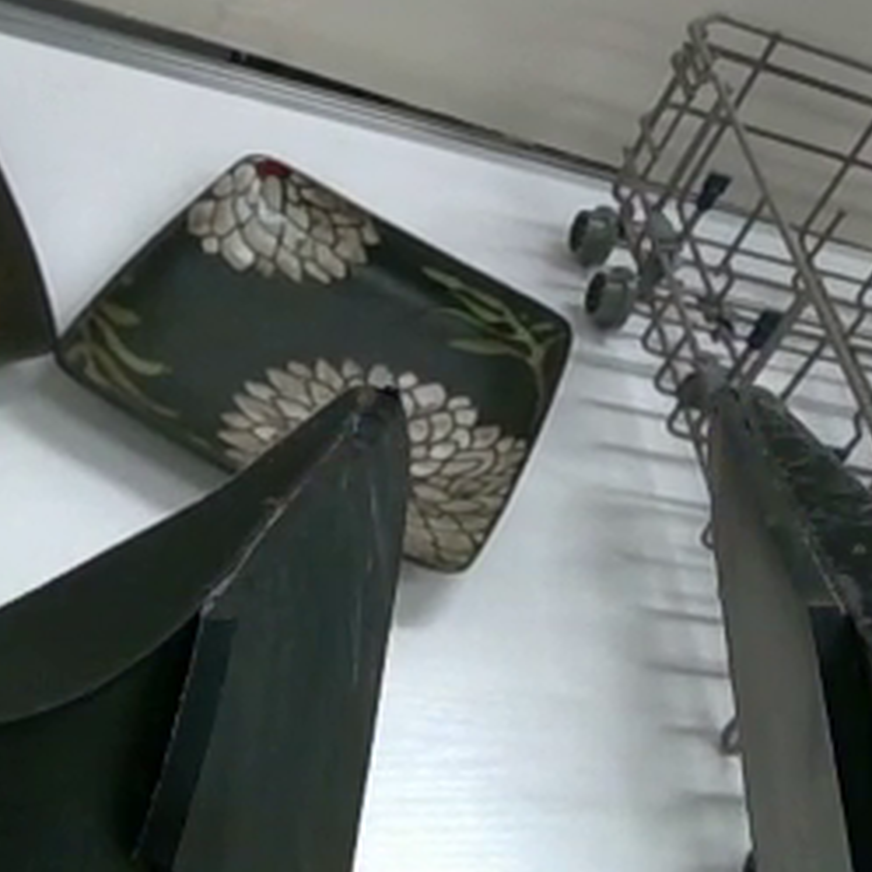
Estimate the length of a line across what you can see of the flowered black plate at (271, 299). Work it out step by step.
Physical span ≈ 19.3 cm
Edge pixels: (137, 252), (524, 463)
Apparent span = √((524 - 137)² + (463 - 252)²) = 441 px
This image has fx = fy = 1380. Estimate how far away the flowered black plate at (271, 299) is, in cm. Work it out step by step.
Distance = focal length × physical span / apparent span = 1380 × 19.3 / 441 = 60.4 cm
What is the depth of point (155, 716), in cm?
6.9
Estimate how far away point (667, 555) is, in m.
0.638
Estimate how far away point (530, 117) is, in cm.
86.7
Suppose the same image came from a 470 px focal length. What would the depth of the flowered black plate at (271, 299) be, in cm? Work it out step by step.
Distance = focal length × physical span / apparent span = 470 × 19.3 / 441 = 20.6 cm
